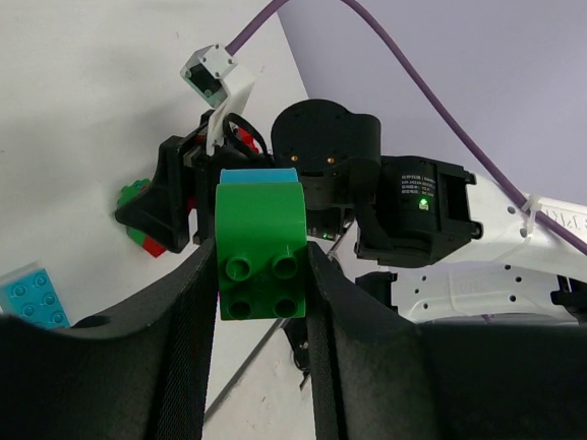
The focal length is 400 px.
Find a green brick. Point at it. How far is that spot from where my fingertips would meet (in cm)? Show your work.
Where the fingertips would meet: pixel (262, 246), depth: about 14.9 cm
Green brick: pixel (261, 249), depth: about 13.3 cm
Ahead = object depth - fingertip depth = 13.3 - 14.9 = -1.6 cm
Right of the fingertips: about 0.0 cm
Down from the fingertips: about -0.1 cm
Distance = sqrt(ahead^2 + right^2 + down^2) = sqrt((-1.6)^2 + 0.0^2 + (-0.1)^2) = 1.6 cm
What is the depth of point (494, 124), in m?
0.671
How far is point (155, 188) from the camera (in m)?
0.335
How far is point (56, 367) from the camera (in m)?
0.041
